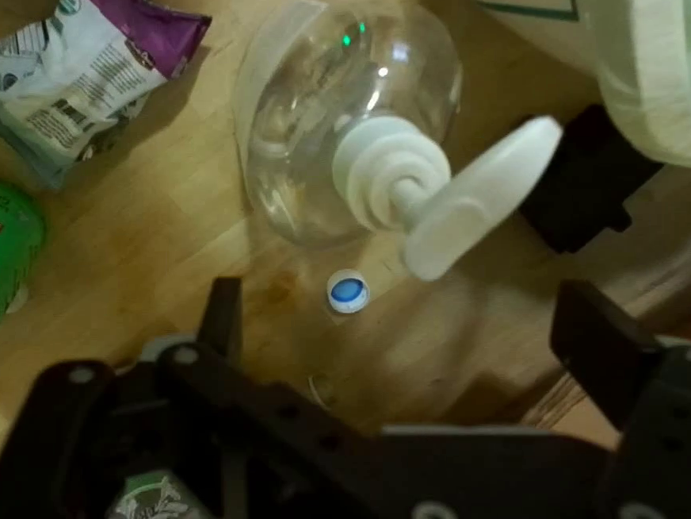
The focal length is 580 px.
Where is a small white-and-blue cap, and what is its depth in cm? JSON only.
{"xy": [349, 292], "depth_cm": 43.7}
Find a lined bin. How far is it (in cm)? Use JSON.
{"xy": [657, 51], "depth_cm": 17.9}
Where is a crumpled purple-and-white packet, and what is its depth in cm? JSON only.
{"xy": [83, 66], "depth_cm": 29.2}
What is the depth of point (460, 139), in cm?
40.1
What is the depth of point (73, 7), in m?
0.285
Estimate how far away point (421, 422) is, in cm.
50.0
